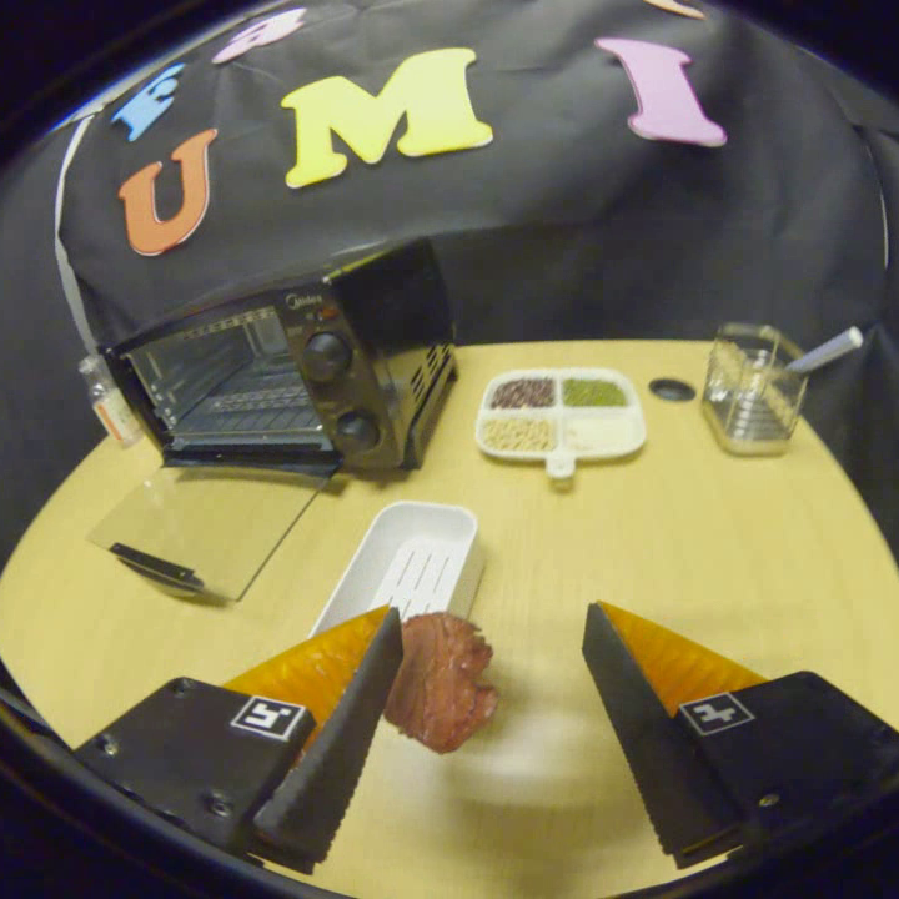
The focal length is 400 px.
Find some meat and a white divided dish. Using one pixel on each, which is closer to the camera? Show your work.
Meat: pixel (441, 703), depth ≈ 11.9 cm
White divided dish: pixel (552, 432), depth ≈ 36.9 cm
Compare the depths: 11.9 < 36.9
Closer to the camera: meat
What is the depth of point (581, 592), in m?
0.249
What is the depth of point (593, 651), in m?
0.131
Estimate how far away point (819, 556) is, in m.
0.227
